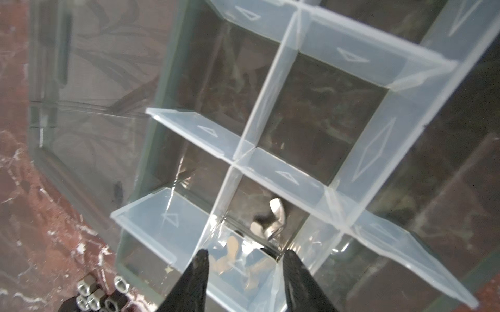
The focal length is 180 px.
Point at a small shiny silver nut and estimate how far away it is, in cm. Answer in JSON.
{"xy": [120, 287], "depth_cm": 23.6}
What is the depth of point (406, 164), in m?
0.121
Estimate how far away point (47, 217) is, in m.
0.281
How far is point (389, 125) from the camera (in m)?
0.090
